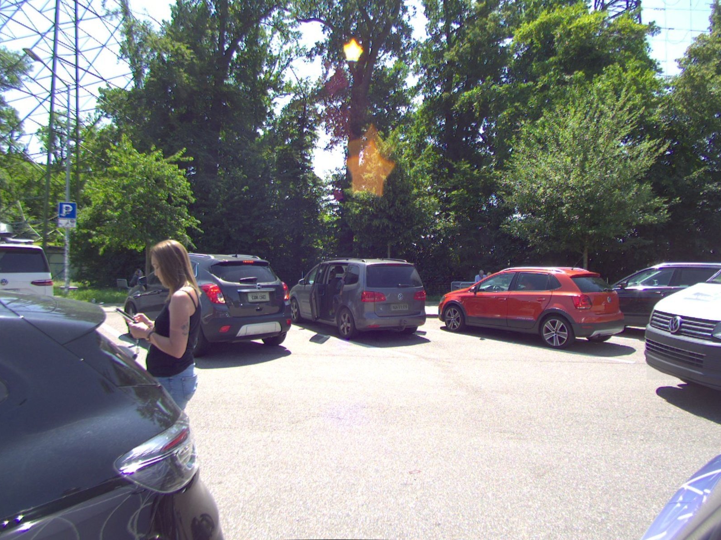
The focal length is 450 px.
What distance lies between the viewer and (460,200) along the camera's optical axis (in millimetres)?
24752

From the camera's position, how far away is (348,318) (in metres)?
9.15

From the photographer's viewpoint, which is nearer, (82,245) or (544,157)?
(544,157)

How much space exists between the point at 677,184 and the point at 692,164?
6.81 feet

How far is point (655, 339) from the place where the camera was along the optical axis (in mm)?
5659

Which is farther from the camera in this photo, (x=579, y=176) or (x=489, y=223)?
(x=489, y=223)

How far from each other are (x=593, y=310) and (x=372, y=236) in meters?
11.9

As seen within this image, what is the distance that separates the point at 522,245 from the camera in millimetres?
24689

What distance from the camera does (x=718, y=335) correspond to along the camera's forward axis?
472 cm

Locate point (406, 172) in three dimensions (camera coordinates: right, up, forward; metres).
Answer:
(1.88, 3.88, 18.54)

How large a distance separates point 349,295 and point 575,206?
13266 millimetres

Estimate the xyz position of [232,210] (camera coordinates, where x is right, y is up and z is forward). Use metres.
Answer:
(-7.61, 3.40, 26.24)

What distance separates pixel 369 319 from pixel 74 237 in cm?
2848

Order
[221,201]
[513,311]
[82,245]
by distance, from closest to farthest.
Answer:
[513,311] → [221,201] → [82,245]

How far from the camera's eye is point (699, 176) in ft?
67.0

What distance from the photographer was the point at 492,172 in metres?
25.0

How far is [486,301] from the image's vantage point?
32.0ft

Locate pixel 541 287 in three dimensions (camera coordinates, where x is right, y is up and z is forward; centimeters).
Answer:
(353, -33, 894)

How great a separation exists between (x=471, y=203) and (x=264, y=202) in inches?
480

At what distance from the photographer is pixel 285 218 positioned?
2784 centimetres

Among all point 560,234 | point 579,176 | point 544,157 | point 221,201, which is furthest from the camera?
point 221,201

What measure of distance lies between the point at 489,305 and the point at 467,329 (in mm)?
1120

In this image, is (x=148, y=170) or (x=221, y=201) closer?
(x=148, y=170)
